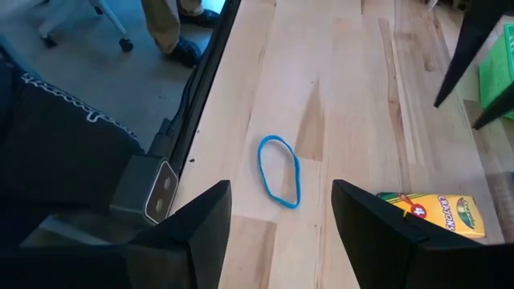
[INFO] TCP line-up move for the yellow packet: right 16.6 cm, then down 8.8 cm
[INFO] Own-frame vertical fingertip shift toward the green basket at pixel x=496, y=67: up
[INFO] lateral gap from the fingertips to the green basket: right 28.1 cm
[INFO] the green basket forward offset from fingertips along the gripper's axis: 23.9 cm
